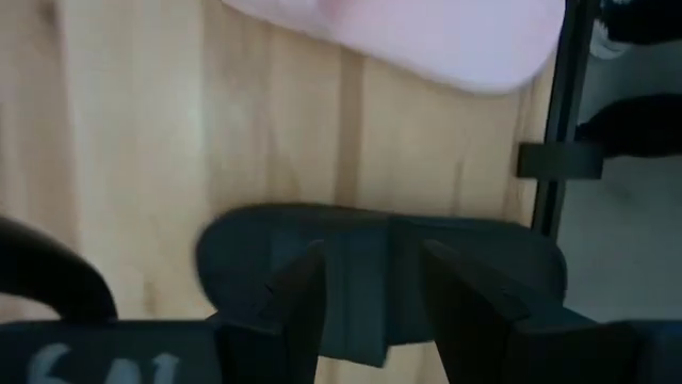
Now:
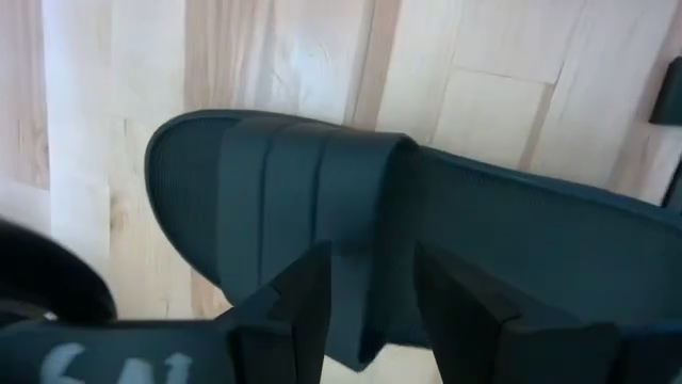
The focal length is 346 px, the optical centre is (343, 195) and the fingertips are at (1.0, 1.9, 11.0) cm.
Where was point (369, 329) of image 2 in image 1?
[387, 334]
